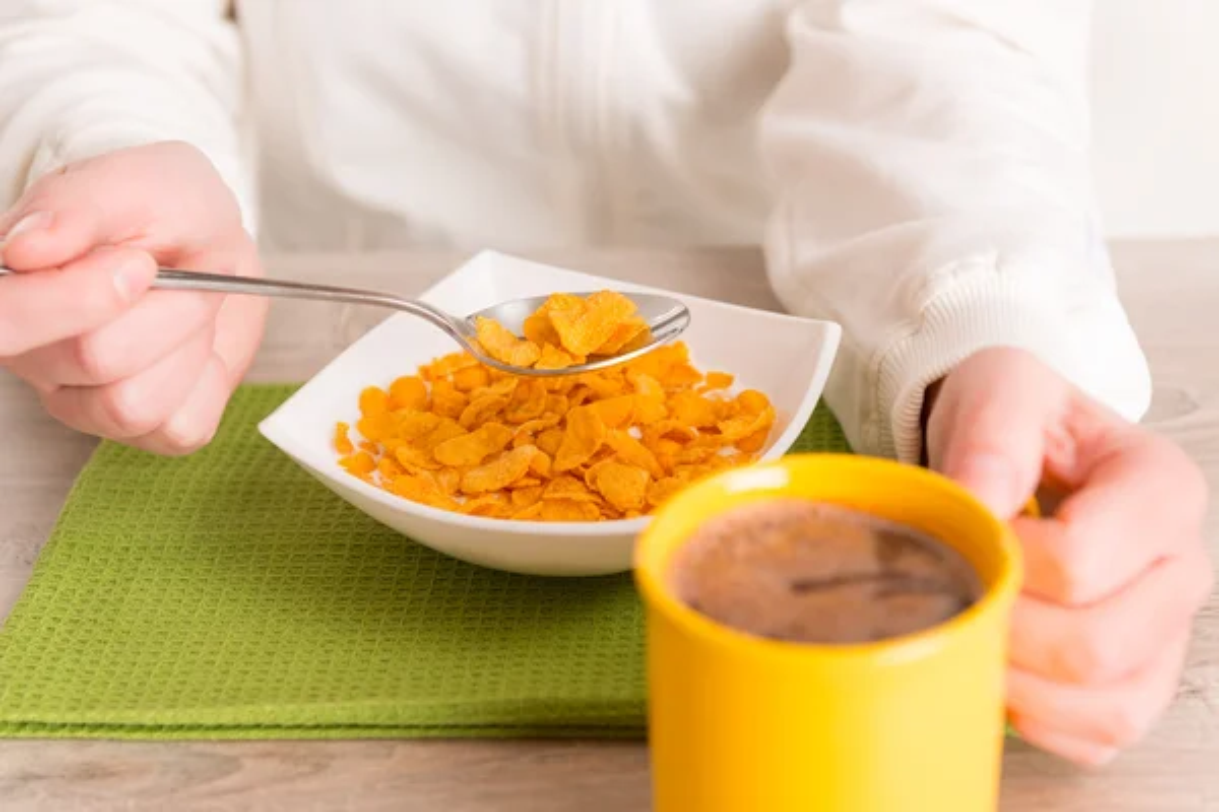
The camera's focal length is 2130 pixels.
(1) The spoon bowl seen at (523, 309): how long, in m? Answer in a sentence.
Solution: In the real world, the longest dimension of the spoon bowl seen at (523, 309) is about 0.071 m.
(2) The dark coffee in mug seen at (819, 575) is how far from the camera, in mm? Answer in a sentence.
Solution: Seen from the camera, the dark coffee in mug seen at (819, 575) lies at a depth of 455 mm.
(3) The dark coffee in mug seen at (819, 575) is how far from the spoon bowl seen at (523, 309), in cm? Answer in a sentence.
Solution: The distance of the spoon bowl seen at (523, 309) from the dark coffee in mug seen at (819, 575) is about 24.7 cm.
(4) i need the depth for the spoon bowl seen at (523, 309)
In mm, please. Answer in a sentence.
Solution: The spoon bowl seen at (523, 309) appears at a camera distance of 682 mm.
